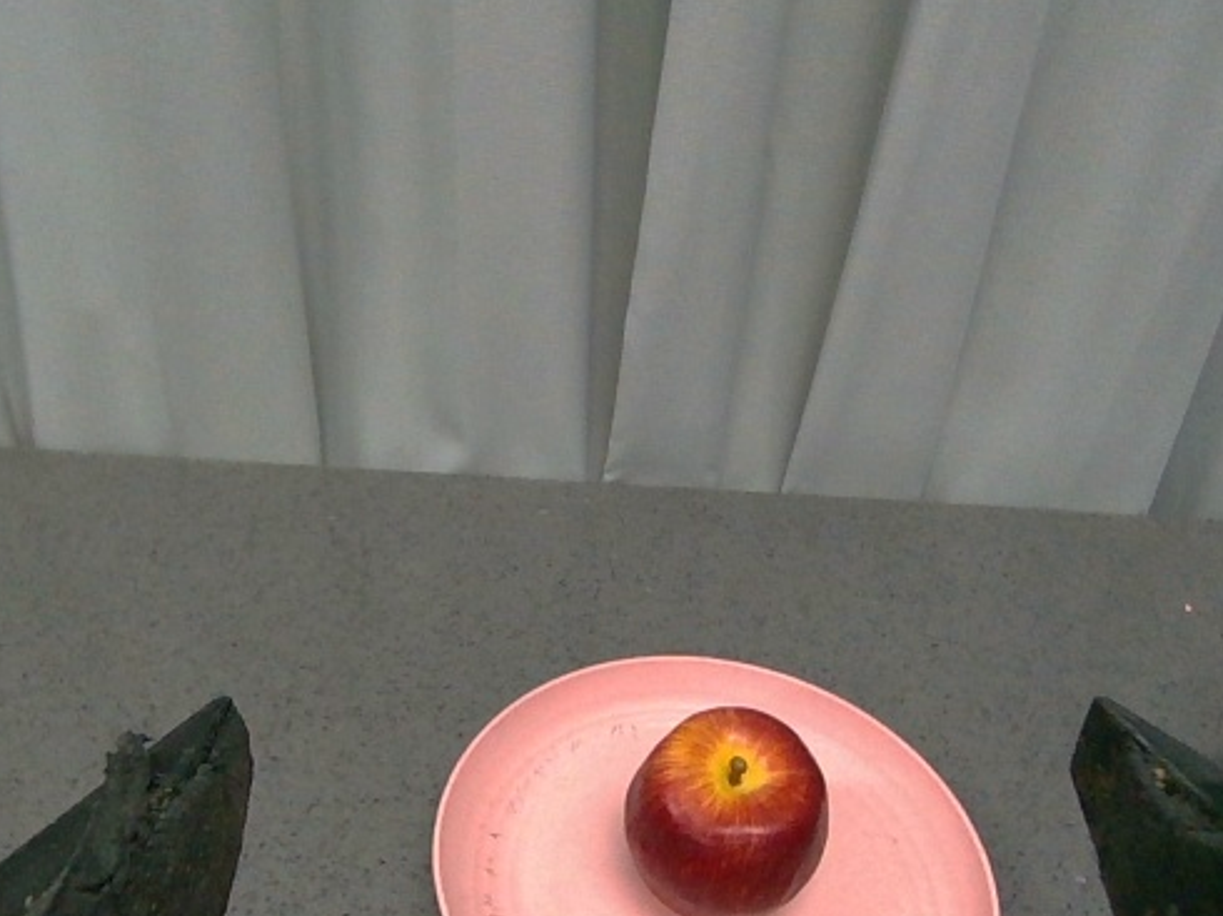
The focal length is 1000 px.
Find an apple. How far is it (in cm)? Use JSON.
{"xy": [727, 807], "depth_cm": 36.9}
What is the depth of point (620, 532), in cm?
65.6
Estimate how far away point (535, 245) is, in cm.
61.3
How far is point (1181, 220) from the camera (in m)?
0.59
